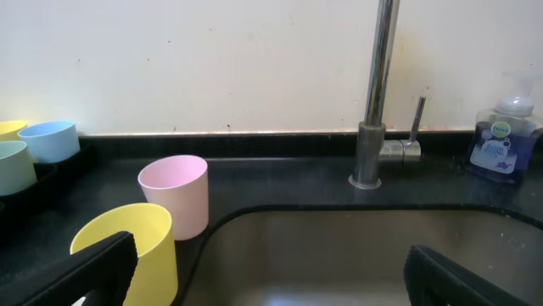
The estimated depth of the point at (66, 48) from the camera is 0.455 meters.
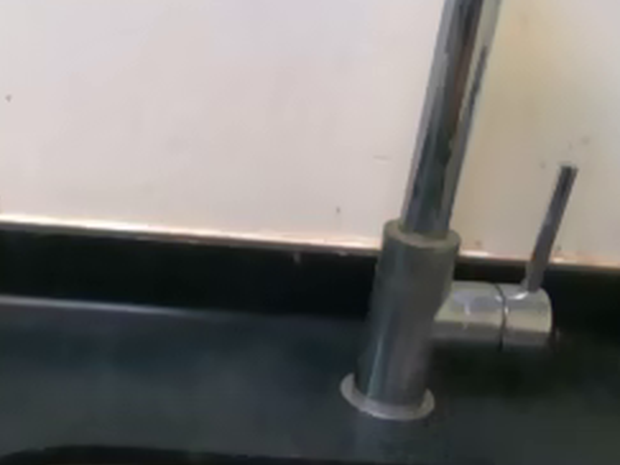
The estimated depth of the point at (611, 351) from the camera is 0.535 meters.
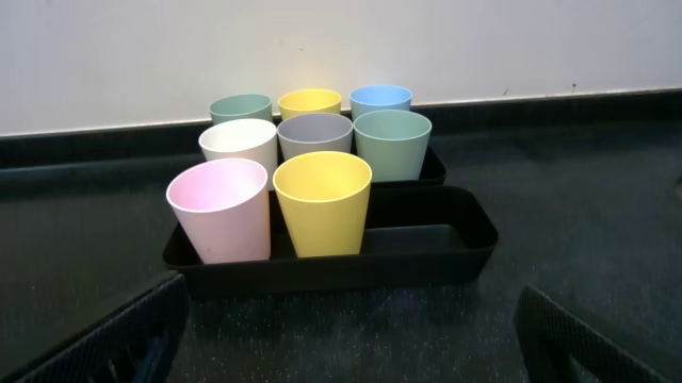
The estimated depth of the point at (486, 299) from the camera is 0.264 meters.
